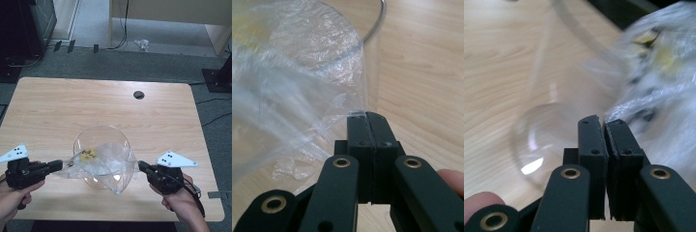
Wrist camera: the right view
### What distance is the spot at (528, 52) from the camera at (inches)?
Close to 15.0 in.

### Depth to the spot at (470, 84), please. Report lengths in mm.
Somewhere near 285 mm.

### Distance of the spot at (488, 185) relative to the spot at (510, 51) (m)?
Somewhere around 0.222 m.

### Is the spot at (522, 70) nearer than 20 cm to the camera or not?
No.

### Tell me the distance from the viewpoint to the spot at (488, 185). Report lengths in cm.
It's 21.4 cm away.

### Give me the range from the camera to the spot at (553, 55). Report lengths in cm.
Maybe 41.2 cm.

